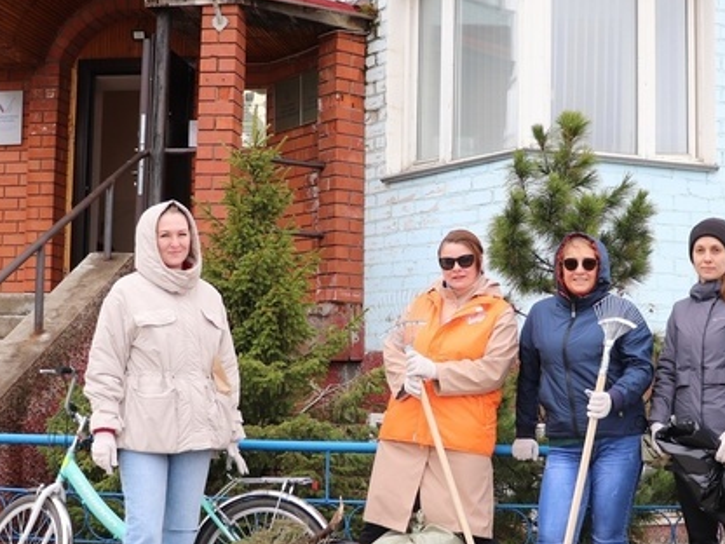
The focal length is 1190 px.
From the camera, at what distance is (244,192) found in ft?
20.7

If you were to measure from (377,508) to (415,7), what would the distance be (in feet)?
14.8

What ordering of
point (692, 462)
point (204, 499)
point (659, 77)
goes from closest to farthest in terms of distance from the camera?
point (692, 462) < point (204, 499) < point (659, 77)

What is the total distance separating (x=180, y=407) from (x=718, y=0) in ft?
15.3

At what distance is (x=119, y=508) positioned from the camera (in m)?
5.82

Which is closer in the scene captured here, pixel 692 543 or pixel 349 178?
pixel 692 543

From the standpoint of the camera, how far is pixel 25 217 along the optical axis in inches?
388

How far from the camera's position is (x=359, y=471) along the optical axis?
596 centimetres

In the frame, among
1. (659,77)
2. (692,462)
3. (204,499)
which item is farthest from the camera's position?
(659,77)

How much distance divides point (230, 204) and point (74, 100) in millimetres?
4279

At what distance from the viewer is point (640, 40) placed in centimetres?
760

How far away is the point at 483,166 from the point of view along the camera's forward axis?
752cm

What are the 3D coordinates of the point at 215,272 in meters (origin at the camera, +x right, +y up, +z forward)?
(-0.76, -0.01, 6.23)

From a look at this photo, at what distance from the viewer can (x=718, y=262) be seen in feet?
15.6

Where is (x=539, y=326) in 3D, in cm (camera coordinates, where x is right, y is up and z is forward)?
(75, -23, 498)

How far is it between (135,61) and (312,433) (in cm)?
501

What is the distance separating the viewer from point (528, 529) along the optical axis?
5.50m

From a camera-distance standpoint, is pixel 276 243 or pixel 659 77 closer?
pixel 276 243

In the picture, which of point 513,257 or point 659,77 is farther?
point 659,77

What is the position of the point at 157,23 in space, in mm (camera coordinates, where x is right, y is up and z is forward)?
(-1376, 1678, 8222)

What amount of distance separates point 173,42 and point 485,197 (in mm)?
2963

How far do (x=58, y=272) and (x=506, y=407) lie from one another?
206 inches

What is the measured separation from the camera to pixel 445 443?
483cm
